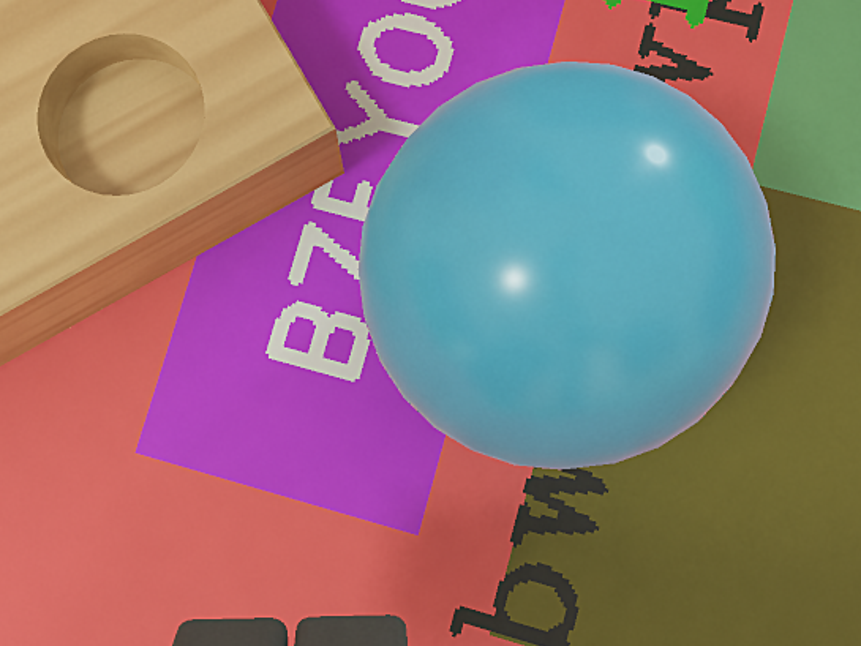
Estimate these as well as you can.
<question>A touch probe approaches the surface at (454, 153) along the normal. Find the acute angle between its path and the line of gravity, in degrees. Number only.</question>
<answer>38</answer>
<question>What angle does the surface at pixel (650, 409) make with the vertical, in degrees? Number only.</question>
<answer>38</answer>
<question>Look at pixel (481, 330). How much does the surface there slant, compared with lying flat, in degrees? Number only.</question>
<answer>37</answer>
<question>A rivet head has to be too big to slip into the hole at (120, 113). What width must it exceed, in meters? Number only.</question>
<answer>0.03</answer>
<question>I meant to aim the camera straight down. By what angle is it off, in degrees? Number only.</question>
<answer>11</answer>
